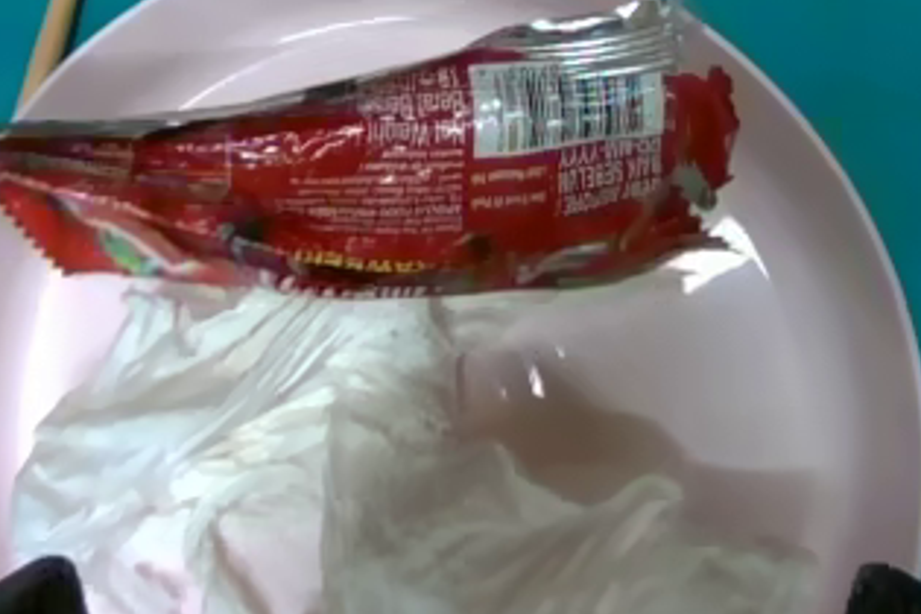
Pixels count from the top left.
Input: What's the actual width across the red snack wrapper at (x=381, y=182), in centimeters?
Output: 3.6 cm
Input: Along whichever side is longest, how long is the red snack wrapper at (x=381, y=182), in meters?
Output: 0.132 m
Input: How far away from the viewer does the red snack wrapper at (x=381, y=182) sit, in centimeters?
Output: 15.6 cm
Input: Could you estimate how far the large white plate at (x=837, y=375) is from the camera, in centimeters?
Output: 16.2 cm
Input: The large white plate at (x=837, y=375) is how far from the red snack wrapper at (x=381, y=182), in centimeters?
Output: 8.4 cm
